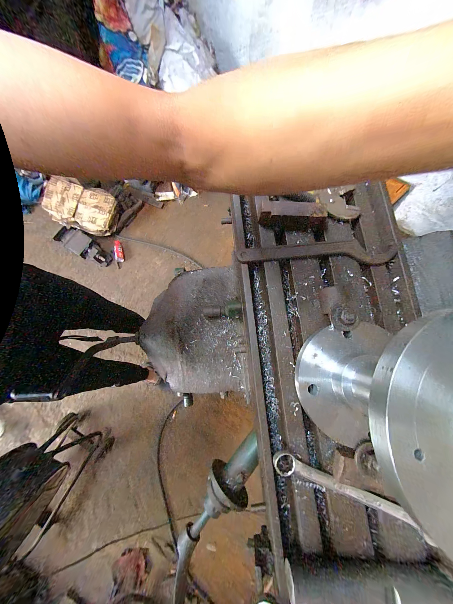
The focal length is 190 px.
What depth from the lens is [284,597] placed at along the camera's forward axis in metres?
0.239

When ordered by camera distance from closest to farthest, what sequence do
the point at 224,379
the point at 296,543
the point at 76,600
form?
the point at 296,543, the point at 224,379, the point at 76,600

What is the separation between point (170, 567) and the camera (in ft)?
3.334

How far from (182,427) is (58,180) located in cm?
169.9

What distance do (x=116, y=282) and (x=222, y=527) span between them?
1.605 m

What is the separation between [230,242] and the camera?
4.295ft

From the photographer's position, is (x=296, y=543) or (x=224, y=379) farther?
(x=224, y=379)

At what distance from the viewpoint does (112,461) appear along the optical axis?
3.675ft

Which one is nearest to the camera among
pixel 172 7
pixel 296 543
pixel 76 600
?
pixel 296 543

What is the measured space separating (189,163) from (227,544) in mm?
1657

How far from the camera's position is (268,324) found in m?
0.311

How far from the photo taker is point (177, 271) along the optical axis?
510 mm

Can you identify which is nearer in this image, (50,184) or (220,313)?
(220,313)

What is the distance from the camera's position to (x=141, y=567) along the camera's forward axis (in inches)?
39.98

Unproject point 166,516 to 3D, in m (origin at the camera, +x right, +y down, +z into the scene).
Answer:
(-0.311, 1.117, 1.001)

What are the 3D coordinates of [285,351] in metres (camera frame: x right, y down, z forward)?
(0.087, 0.074, 0.286)

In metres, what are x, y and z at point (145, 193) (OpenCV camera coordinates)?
(-0.567, -0.754, 1.338)

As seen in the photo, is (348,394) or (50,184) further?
(50,184)

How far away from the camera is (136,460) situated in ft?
3.774

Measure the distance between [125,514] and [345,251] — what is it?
5.635ft

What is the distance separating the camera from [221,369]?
0.440 meters

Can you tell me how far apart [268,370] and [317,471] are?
139 millimetres

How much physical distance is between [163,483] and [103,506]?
1.455 feet
